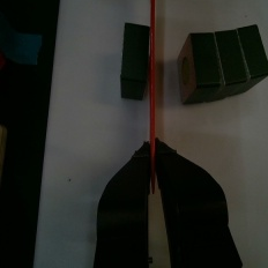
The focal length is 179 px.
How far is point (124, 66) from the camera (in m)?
0.118
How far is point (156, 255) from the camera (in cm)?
13.3
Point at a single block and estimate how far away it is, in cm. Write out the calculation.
Location: (134, 60)
Opposite edges: (122, 60), (148, 62)
Size in pixels = sqrt((148 - 122)^2 + (62 - 60)^2) = 26 px
Physical size ≈ 1.7 cm
Distance = focal length * physical size / size in pixels = 179 * 1.7 / 26 = 11.7 cm
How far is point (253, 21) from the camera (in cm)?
18.0
